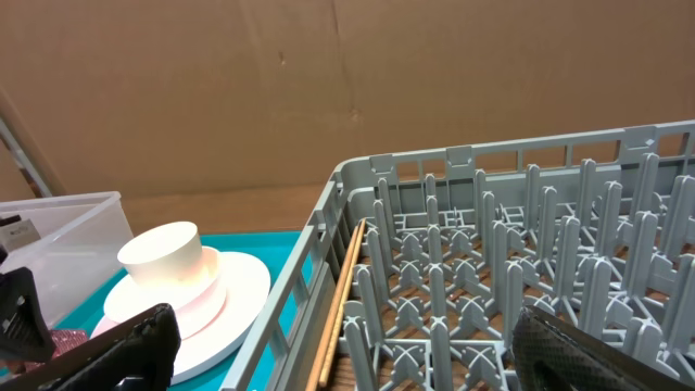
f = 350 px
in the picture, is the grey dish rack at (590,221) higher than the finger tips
Yes.
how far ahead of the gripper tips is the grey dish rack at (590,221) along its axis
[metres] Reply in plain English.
Only counting the approach direction, the grey dish rack at (590,221) is forward of the fingertip plane by 0.266 m.
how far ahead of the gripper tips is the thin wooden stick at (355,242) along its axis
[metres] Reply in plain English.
Only counting the approach direction, the thin wooden stick at (355,242) is forward of the fingertip plane by 0.290 m.
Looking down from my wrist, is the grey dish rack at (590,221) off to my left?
no
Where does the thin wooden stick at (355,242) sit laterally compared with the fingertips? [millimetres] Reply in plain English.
Lining my fingers up with the thin wooden stick at (355,242) takes a sideways move of 11 mm to the right.
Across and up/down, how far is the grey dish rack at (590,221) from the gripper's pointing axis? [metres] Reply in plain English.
The alignment correction needed for the grey dish rack at (590,221) in the gripper frame is 0.267 m to the right and 0.115 m down.
